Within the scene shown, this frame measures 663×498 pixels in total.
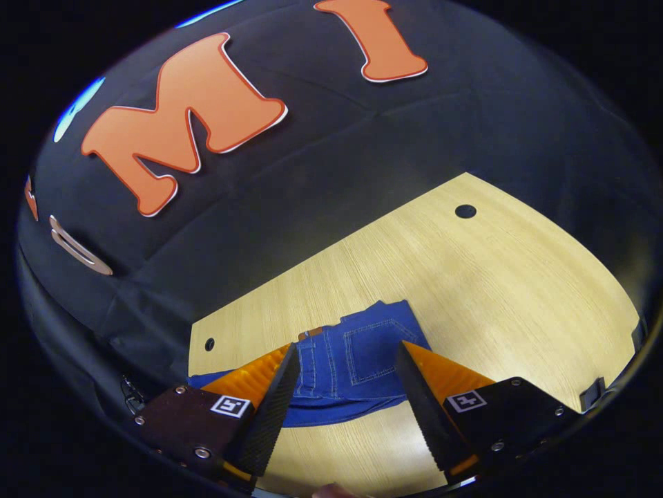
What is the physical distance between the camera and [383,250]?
0.516 metres

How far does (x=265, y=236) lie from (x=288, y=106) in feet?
1.038

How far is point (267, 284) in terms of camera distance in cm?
62.3

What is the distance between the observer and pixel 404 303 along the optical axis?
0.385m

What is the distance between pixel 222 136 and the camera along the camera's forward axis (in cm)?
28.5

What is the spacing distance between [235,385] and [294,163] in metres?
0.386

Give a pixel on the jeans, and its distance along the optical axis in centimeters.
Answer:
(356, 360), 31.8 centimeters

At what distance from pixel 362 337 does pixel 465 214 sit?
40.0 cm

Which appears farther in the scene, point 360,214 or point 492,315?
point 360,214

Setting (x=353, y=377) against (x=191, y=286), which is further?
(x=191, y=286)

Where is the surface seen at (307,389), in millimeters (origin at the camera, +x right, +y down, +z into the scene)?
(-43, 266, 299)

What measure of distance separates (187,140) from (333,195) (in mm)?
323

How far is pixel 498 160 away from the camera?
1.630 ft

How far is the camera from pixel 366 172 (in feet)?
1.449

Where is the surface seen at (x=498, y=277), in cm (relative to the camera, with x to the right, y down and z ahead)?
(31.6, 5.8, 32.7)

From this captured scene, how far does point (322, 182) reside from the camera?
1.404 ft

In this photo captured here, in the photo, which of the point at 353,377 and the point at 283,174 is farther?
the point at 283,174

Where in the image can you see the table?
[483,277]

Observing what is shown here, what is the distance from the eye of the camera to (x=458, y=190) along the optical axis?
0.526m
